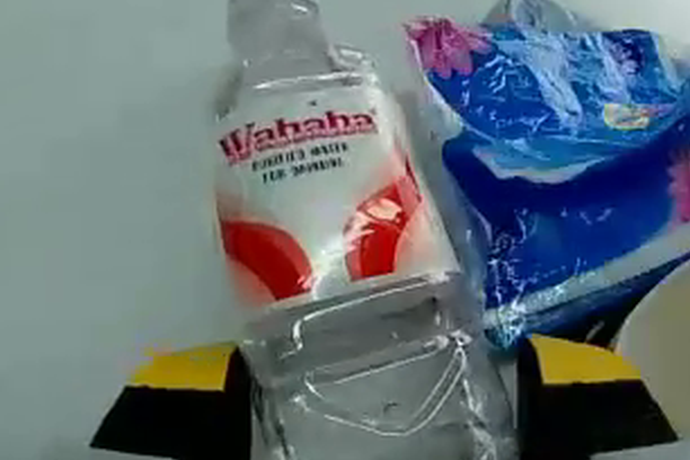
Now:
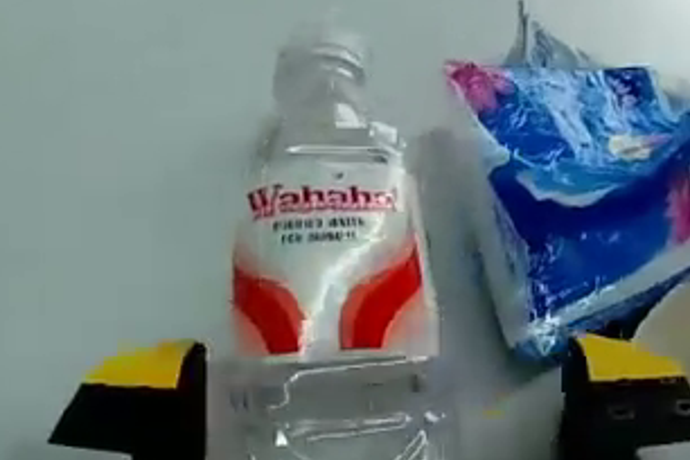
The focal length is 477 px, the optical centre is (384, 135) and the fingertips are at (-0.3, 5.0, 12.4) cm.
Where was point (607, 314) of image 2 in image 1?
[594, 299]
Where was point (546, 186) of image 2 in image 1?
[513, 162]
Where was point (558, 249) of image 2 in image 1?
[532, 227]
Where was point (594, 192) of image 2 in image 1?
[573, 167]
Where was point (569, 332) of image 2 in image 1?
[534, 323]
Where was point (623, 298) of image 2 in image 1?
[609, 284]
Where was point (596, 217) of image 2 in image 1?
[579, 193]
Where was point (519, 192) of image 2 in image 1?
[478, 170]
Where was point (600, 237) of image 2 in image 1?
[585, 216]
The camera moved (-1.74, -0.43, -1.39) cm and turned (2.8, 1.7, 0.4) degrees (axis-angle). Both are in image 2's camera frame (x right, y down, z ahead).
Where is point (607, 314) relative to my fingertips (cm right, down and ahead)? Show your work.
In image 1: (594, 299)
Lens distortion: too large to triangulate
Estimated depth: about 15.1 cm
Right of the camera: about 8.1 cm
Down from the camera: about 6.5 cm
From the fingertips = (right, down, depth) - fingertips = (8.1, 6.5, 15.1) - (-0.3, 5.0, 12.4) = (8.4, 1.5, 2.7) cm
Between the fingers? no
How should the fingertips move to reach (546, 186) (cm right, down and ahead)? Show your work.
In image 1: (513, 162)
Lens distortion: too large to triangulate
Estimated depth: about 14.8 cm
Right of the camera: about 5.3 cm
Down from the camera: about 1.6 cm
From the fingertips = (right, down, depth) - fingertips = (5.3, 1.6, 14.8) - (-0.3, 5.0, 12.4) = (5.6, -3.4, 2.4) cm
Between the fingers? no
